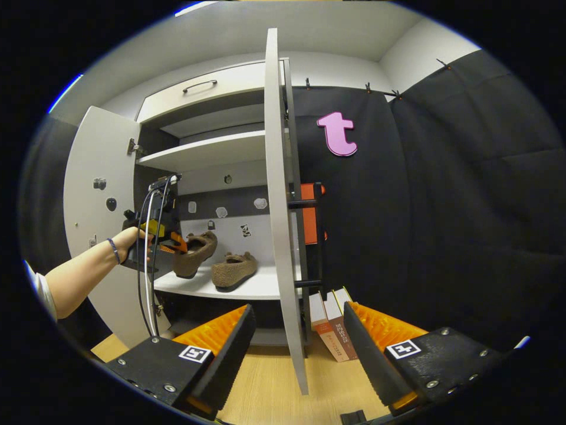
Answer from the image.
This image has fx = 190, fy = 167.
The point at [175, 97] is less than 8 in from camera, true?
no
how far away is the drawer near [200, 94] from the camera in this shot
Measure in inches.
approximately 17.2 in
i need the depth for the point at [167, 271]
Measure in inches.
approximately 24.1 in
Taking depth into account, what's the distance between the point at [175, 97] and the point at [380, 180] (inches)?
approximately 39.6 in
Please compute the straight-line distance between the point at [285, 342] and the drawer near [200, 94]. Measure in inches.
approximately 35.8 in
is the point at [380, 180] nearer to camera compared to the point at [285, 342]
no
